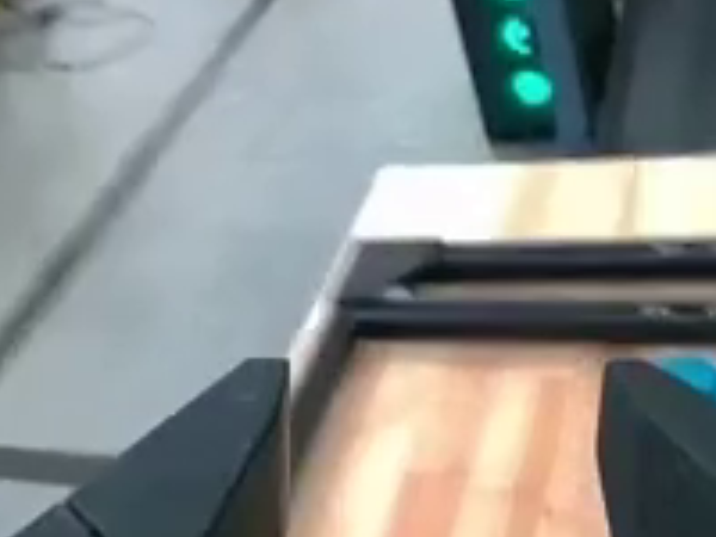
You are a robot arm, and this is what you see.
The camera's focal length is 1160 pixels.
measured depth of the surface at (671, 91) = 2.2 m
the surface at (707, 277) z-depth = 0.7 m
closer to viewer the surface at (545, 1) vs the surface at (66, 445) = the surface at (545, 1)
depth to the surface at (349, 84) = 2.9 m
